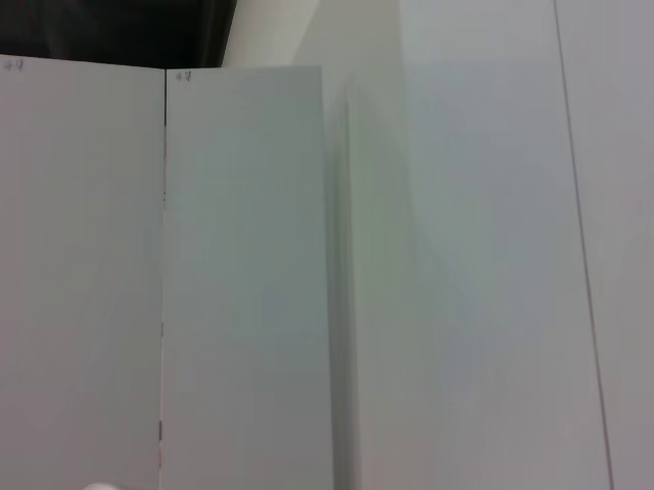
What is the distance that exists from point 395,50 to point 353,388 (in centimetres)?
61.4

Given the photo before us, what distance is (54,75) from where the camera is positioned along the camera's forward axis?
1.31 m

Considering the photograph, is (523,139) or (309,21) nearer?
(523,139)

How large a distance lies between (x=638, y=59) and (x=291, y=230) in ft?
2.83

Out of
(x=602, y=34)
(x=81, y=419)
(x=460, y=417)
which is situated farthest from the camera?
(x=81, y=419)

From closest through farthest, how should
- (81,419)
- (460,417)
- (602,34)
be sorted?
1. (602,34)
2. (460,417)
3. (81,419)

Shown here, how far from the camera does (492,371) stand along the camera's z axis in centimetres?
70.4

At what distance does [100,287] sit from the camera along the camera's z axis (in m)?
1.25

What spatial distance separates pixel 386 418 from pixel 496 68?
1.904 feet

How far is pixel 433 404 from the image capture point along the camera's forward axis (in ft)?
2.75

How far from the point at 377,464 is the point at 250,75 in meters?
0.84

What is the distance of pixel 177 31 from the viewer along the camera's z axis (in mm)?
3582

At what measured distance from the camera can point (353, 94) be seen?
119.0 cm

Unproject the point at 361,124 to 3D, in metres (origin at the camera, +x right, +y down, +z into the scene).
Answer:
(0.050, -0.227, 1.142)

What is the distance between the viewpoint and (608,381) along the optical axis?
0.54 meters

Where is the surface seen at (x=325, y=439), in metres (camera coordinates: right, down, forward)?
(-0.016, 0.373, 1.200)

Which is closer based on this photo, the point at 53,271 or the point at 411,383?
the point at 411,383

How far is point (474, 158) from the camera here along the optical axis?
745 mm

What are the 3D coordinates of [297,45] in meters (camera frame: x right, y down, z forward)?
(-0.093, -0.521, 1.604)

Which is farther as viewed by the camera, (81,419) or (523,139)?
(81,419)

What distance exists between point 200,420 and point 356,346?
340 millimetres

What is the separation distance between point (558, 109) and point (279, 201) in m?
0.77

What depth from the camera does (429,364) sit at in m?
0.85
